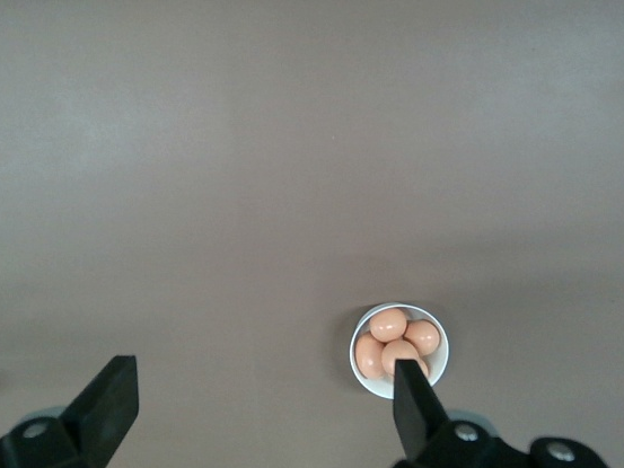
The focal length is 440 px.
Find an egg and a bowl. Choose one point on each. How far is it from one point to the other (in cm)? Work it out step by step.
Egg: pixel (387, 325), depth ≈ 51.2 cm
Bowl: pixel (381, 387), depth ≈ 52.6 cm
Gap in the image plane ≈ 7.9 cm
Depth gap = 52.6 − 51.2 = 1.4 cm
Distance = √(gap in the image plane² + depth gap²) = √(7.9² + 1.4²) = 8.0 cm
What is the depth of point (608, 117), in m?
0.530
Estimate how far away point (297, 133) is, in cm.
53.4
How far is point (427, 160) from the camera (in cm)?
53.7
